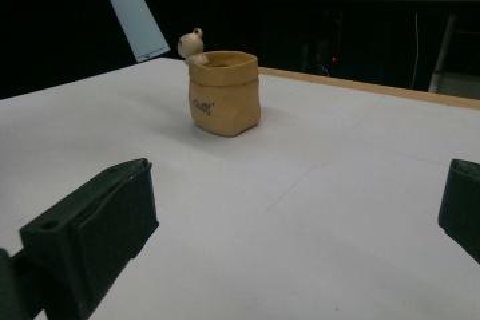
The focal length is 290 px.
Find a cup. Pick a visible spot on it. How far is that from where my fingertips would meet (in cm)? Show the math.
Where the fingertips would meet: at (295, 177), depth: about 11.2 cm
Cup: at (225, 94), depth: about 29.5 cm
Ahead = object depth - fingertip depth = 29.5 - 11.2 = 18.3 cm
Right of the fingertips: about -5.6 cm
Down from the fingertips: about -7.3 cm
Straight-line distance = sqrt(ahead^2 + right^2 + down^2) = sqrt(18.3^2 + (-5.6)^2 + (-7.3)^2) = 20.5 cm
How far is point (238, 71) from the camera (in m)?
0.286
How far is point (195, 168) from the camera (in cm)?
27.0
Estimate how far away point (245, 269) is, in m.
0.174
